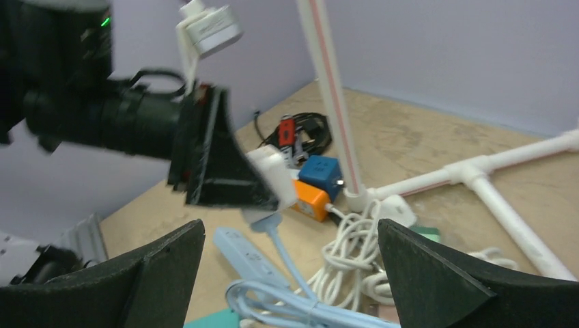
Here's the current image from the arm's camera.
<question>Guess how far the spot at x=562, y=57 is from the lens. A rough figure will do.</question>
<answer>45cm</answer>
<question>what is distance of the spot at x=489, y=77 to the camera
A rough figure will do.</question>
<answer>55cm</answer>
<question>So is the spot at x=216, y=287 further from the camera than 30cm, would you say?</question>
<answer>yes</answer>
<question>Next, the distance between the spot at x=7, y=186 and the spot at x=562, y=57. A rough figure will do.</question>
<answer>102cm</answer>
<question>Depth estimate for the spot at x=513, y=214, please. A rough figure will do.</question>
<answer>39cm</answer>
